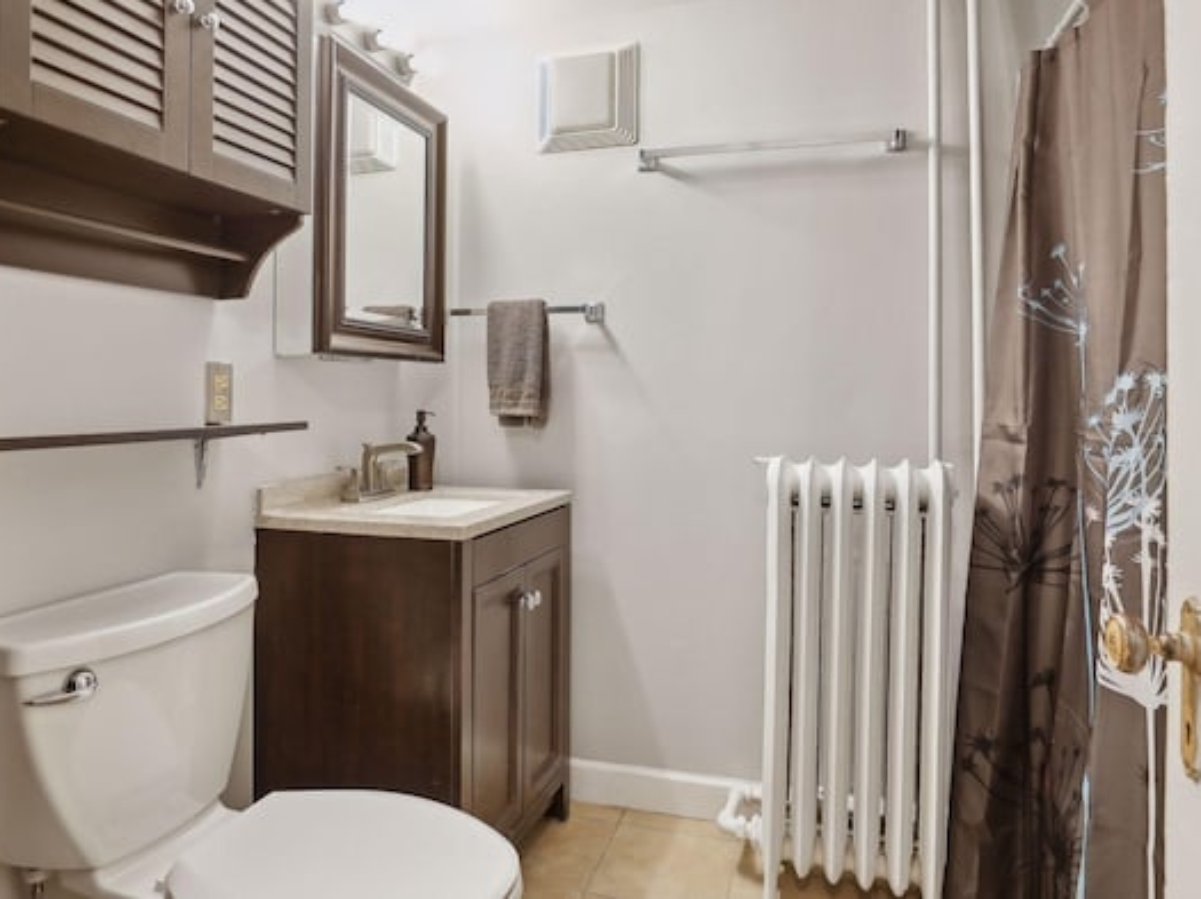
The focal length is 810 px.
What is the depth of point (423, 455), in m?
2.311
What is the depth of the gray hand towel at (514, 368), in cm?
234.2
